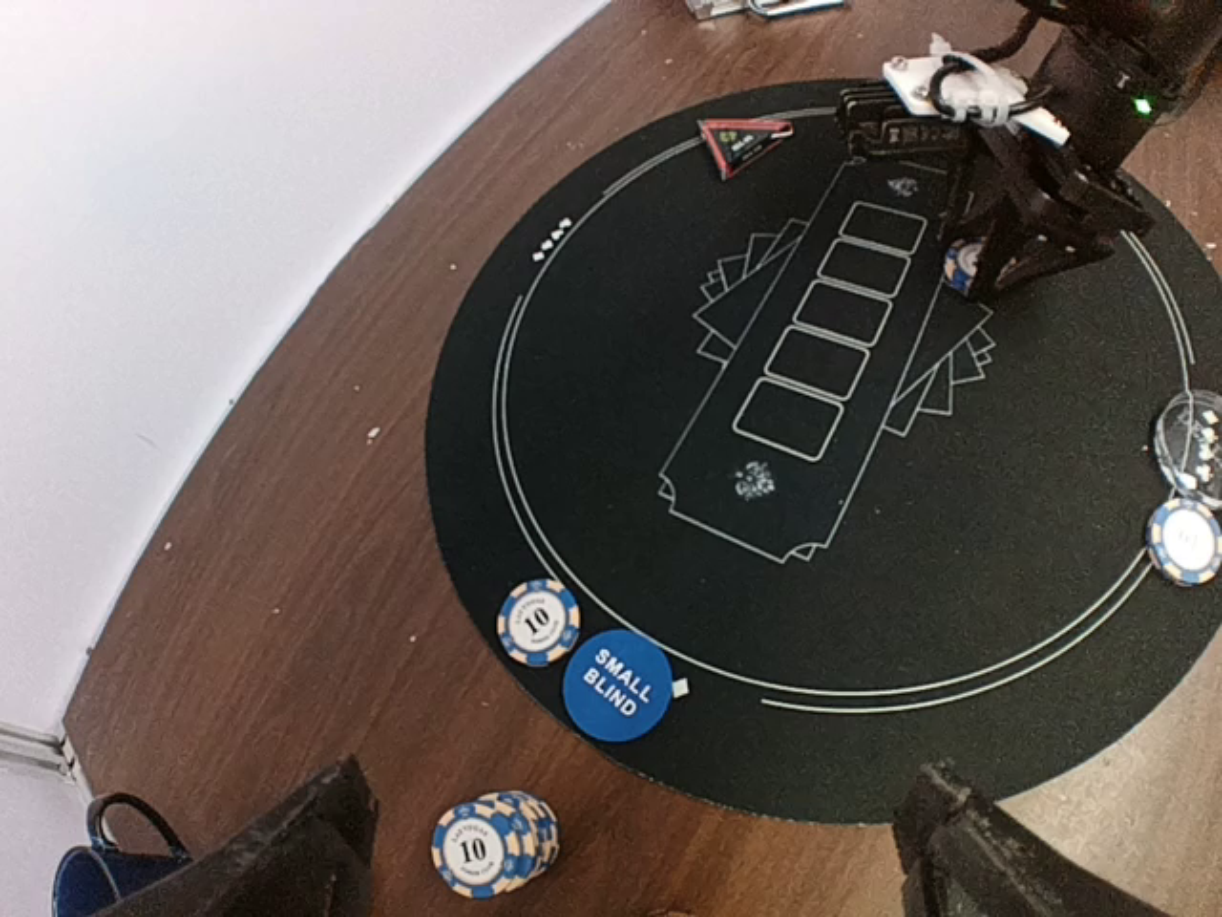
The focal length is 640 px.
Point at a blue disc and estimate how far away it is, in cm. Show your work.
Pixel: (617, 679)
Opposite edges: (617, 631), (617, 742)
Size in the image = 742 - 631 = 111 px
Physical size ≈ 4.8 cm
Distance = focal length · physical size / size in the image = 640 · 4.8 / 111 = 27.7 cm
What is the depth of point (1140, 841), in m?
0.17
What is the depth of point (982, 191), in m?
0.28
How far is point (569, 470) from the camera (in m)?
0.32
